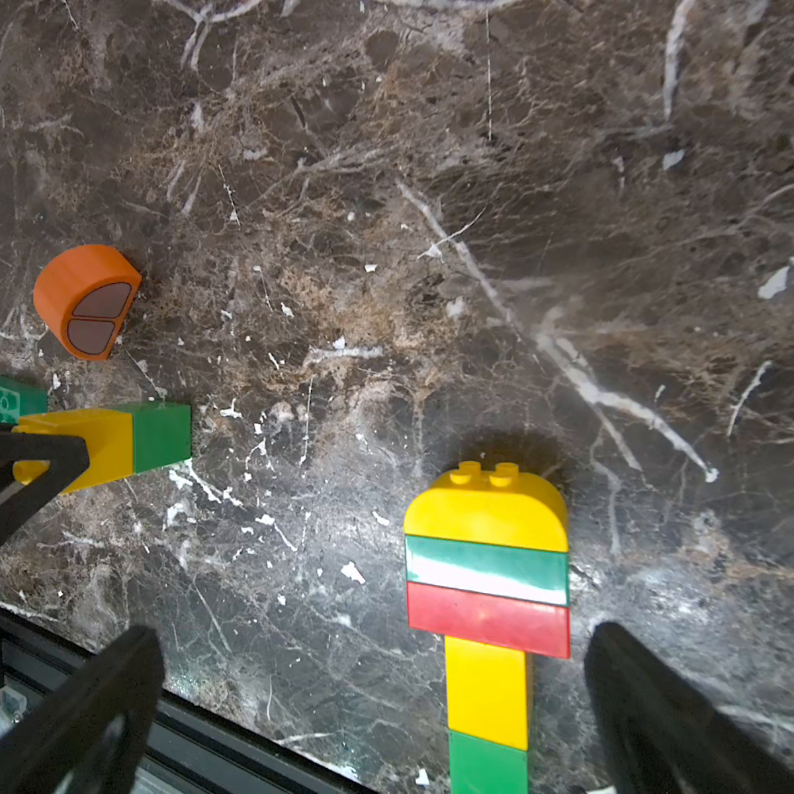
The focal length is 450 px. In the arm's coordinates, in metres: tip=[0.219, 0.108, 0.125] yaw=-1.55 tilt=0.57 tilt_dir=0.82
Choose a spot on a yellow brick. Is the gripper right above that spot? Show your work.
Yellow brick: pixel (488, 671)
Spot straight below the gripper: (469, 516)
Error right in the picture ≈ 0.009 m
Error up in the picture ≈ -0.058 m
Picture right, in the arm's axes = (cos(yaw), sin(yaw)) = (cos(-1.55), sin(-1.55)) = (0.021, -1.000)
Picture up, in the arm's axes = (-sin(yaw), cos(yaw)) = (1.000, 0.021)
Move = error right × picture right + error up × picture up = 0.009 × (0.021, -1.000) + (-0.058) × (1.000, 0.021) = (-0.058, -0.010) m
New position = tip + move = (0.219, 0.108) + (-0.058, -0.010) = (0.161, 0.098) m
Distance to move = √((-0.058)² + (-0.010)²) = 0.059 m
Lined up (within 0.02 m)? 0.059 ≥ 0.02, so no
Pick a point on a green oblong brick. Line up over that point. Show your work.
Green oblong brick: pixel (528, 574)
Spot straight below the gripper: (469, 516)
Error right in the picture ≈ 0.023 m
Error up in the picture ≈ -0.017 m
Picture right, in the arm's axes = (cos(yaw), sin(yaw)) = (cos(-1.55), sin(-1.55)) = (0.021, -1.000)
Picture up, in the arm's axes = (-sin(yaw), cos(yaw)) = (1.000, 0.021)
Move = error right × picture right + error up × picture up = 0.023 × (0.021, -1.000) + (-0.017) × (1.000, 0.021) = (-0.017, -0.023) m
New position = tip + move = (0.219, 0.108) + (-0.017, -0.023) = (0.202, 0.085) m
Distance to move = √((-0.017)² + (-0.023)²) = 0.029 m
Lined up before moving (within 0.02 m)? 0.029 ≥ 0.02, so no
